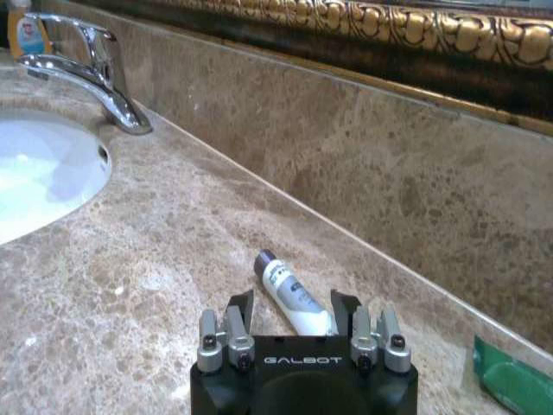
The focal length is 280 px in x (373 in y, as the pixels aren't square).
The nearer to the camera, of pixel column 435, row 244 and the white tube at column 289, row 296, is the white tube at column 289, row 296.
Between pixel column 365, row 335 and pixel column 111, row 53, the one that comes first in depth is pixel column 365, row 335.
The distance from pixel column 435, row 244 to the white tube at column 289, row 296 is 152 mm.
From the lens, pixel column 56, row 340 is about 193 mm away.
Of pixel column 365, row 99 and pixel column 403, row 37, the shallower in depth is pixel column 403, row 37.
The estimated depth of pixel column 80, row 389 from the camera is 171 mm.
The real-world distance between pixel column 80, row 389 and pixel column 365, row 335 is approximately 171 mm.
